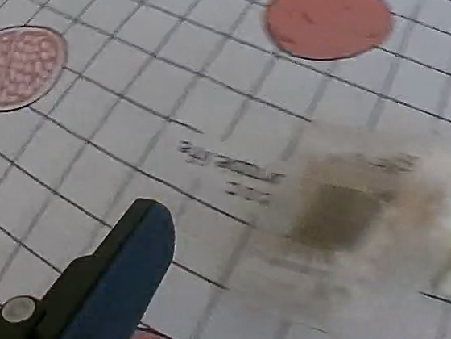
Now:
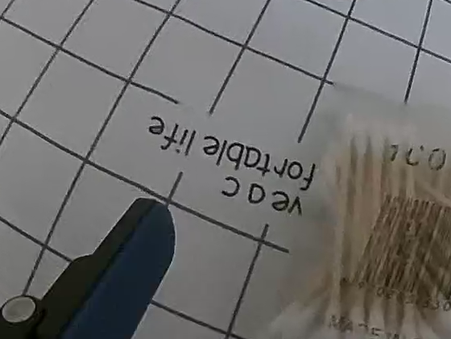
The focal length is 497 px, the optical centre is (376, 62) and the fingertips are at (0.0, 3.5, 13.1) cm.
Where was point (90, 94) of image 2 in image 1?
[141, 126]
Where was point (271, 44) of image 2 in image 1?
[270, 95]
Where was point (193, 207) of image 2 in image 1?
[207, 201]
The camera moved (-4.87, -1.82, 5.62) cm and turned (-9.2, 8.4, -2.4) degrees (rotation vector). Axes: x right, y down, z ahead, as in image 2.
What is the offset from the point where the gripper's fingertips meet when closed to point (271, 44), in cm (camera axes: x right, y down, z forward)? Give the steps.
Same point in image 1: (270, 95)
Lens distortion: small
With the camera's turn undone = (270, 95) rotated by (9.2, -8.4, 2.4) degrees = (191, 8)
Shift in x = 191 - 271 = -80 px
Pixels from centre = 191 - 376 = -185 px
Depth = (focal length * move right - pixels from centre * move ahead) / shift = (497 * (-4.87) - (-185) * 5.62) / (-80) = (-2420.39 - (-1039.7)) / (-80) = -1380.69 / (-80) = 17.3 cm
Right of the camera = (x - centre x) * depth / focal length = (271 - 376) * 17.3 / 497 = -3.7 cm
Down from the camera = (y - centre y) * depth / focal length = (44 - 62) * 17.3 / 497 = -0.6 cm
Offset = (right, down, depth) - fingertips = (-3.7, -0.6, 17.3) - (0.0, 3.5, 13.1) = (-3.7, -4.1, 4.2) cm
Between the fingers? no
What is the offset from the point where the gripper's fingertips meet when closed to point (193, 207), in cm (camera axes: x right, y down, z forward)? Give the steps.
Same point in image 1: (207, 201)
Lens distortion: noticeable, but triangulation still works here
With the camera's turn undone = (207, 201) rotated by (9.2, -8.4, 2.4) degrees = (123, 115)
Shift in y = 115 - 207 = -92 px
Pixels from centre = 115 - 62 = 53 px
Depth = (focal length * move down - pixels from centre * move ahead) / shift = (497 * (-1.82) - 53 * 5.62) / (-92) = (-904.54 - 297.86) / (-92) = -1202.4 / (-92) = 13.1 cm
Right of the camera ~ -5.2 cm
Down from the camera ~ 4.1 cm
Offset = (right, down, depth) - fingertips = (-5.2, 4.1, 13.1) - (0.0, 3.5, 13.1) = (-5.2, 0.6, 0.0) cm
Between the fingers? no
